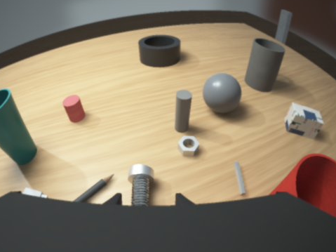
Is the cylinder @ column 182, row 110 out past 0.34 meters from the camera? Nope.
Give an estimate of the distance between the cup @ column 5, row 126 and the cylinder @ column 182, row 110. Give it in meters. Approximately 0.240 meters.
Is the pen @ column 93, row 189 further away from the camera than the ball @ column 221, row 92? Nope.
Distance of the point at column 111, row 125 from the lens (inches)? Approximately 11.8 inches.
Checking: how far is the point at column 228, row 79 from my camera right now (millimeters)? Approximately 278 millimeters.
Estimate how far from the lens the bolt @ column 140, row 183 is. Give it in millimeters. Approximately 202 millimeters.
